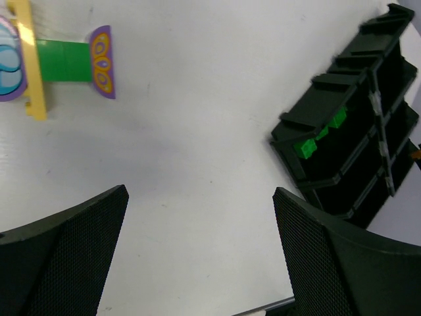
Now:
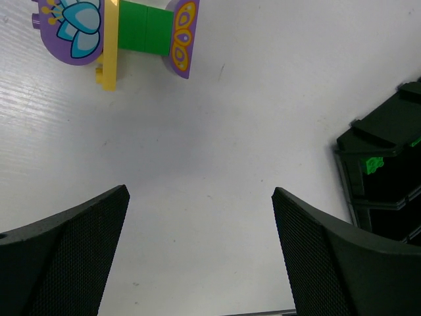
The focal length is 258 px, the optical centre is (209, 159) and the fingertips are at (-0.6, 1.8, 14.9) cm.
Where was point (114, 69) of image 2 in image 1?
[41, 101]
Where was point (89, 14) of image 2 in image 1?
[7, 55]
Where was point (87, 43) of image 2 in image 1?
[10, 81]
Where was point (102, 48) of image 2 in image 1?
[26, 83]
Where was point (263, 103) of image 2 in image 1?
[194, 111]
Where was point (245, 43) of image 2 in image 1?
[164, 61]
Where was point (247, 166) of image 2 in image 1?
[193, 170]
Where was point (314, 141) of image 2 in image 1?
[250, 138]
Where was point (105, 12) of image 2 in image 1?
[24, 51]
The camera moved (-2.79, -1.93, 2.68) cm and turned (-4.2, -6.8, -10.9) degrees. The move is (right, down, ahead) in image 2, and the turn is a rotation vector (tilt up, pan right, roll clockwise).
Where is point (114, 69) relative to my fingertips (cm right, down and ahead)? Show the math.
Match in image 1: (41, 101)
Lens distortion: small
Corrected for the turn = (41, 101) rotated by (4.2, 6.8, 10.9) degrees = (93, 58)
Shift in x = 93 − 114 = -21 px
Pixels from centre = 93 − 209 = -116 px
Depth = (focal length × move right − pixels from centre × move ahead) ÷ shift = (258 × (-2.79) − (-116) × 2.68) ÷ (-21) = (-719.82 − (-310.88)) ÷ (-21) = -408.94 ÷ (-21) = 19.5 cm
Right of the camera = (x − centre x) × depth ÷ focal length = (114 − 209) × 19.5 ÷ 258 = -7.2 cm
Down from the camera = (y − centre y) × depth ÷ focal length = (69 − 159) × 19.5 ÷ 258 = -6.8 cm
Offset = (right, down, depth) − fingertips = (-7.2, -6.8, 19.5) − (-0.6, 1.8, 14.9) = (-6.6, -8.6, 4.6) cm
Would the fingertips close on that exact spot? no
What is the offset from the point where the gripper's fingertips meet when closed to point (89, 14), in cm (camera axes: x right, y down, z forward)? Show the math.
Match in image 1: (7, 55)
Lens distortion: small
Corrected for the turn = (7, 55) rotated by (4.2, 6.8, 10.9) degrees = (69, 9)
Shift in x = 69 − 89 = -20 px
Pixels from centre = 69 − 209 = -140 px
Depth = (focal length × move right − pixels from centre × move ahead) ÷ shift = (258 × (-2.79) − (-140) × 2.68) ÷ (-20) = (-719.82 − (-375.2)) ÷ (-20) = -344.62 ÷ (-20) = 17.2 cm
Right of the camera ≈ -8.1 cm
Down from the camera ≈ -9.8 cm
Offset = (right, down, depth) − fingertips = (-8.1, -9.8, 17.2) − (-0.6, 1.8, 14.9) = (-7.5, -11.6, 2.3) cm
Would the fingertips close on that exact spot? no
